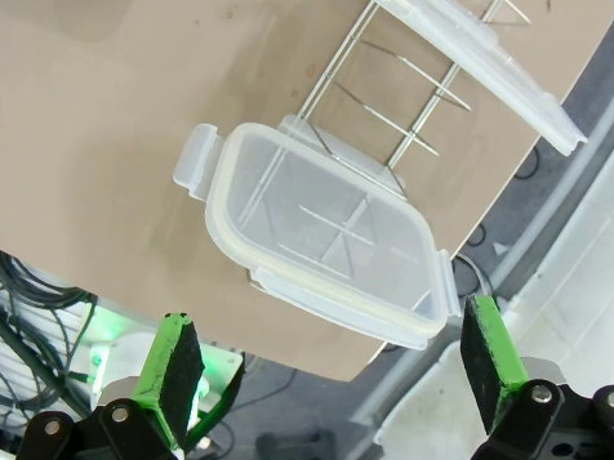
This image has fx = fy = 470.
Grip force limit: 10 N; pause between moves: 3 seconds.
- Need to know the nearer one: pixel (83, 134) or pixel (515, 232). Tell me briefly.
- Pixel (83, 134) is the nearer one.
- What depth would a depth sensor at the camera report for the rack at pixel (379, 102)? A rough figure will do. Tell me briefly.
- About 38 cm.
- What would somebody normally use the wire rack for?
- Holding items upright, such as lids or dishes
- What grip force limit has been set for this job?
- 10 N
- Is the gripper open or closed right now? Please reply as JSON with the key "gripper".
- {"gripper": "open"}
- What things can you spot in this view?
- Clear plastic lids, wire rack, tan tabletop, cables, gripper fingers
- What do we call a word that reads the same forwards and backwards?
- A word that reads the same in both directions is called a palindrome.
